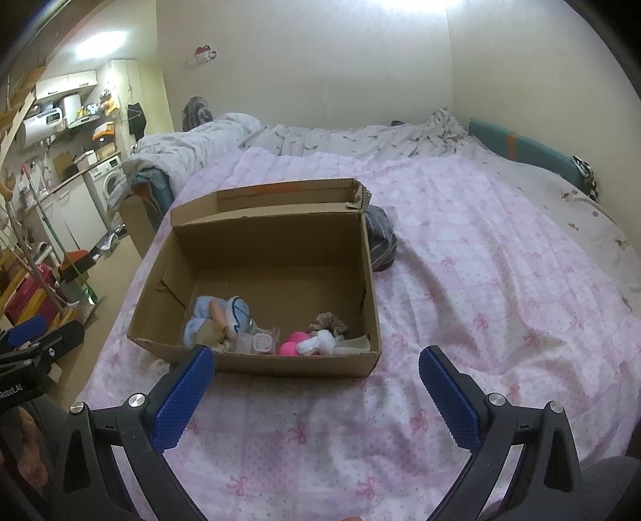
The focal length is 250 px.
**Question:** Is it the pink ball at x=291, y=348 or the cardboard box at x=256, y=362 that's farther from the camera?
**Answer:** pink ball

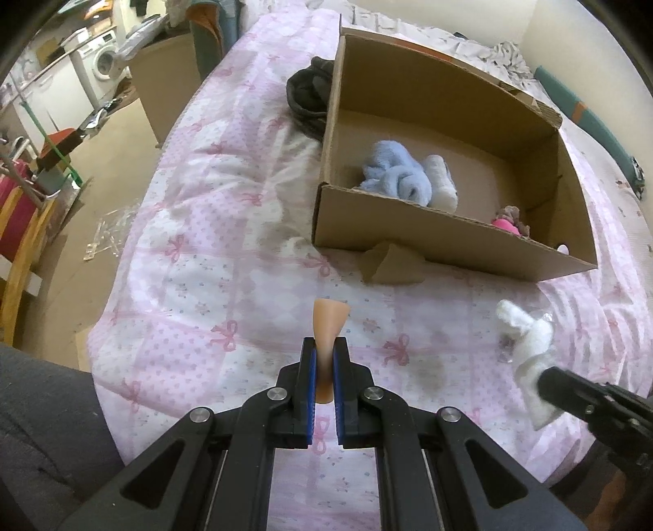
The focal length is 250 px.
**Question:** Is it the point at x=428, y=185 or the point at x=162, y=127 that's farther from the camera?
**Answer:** point at x=162, y=127

